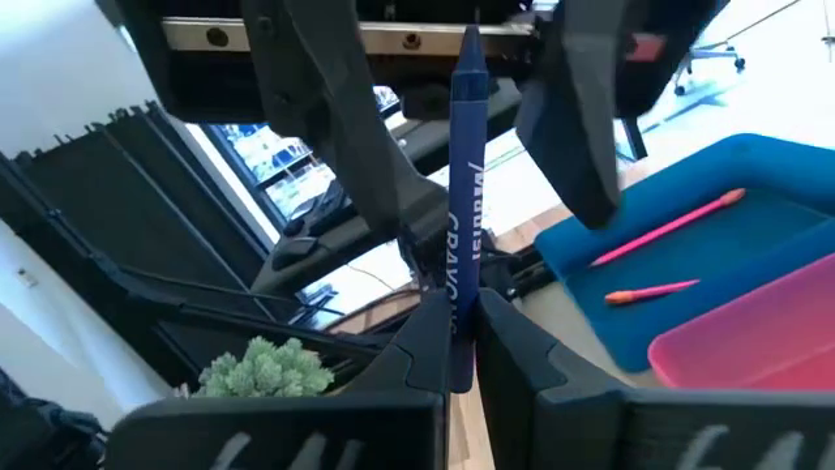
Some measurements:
Input: How much does the blue crayon measure along its longest side? [cm]
Output: 8
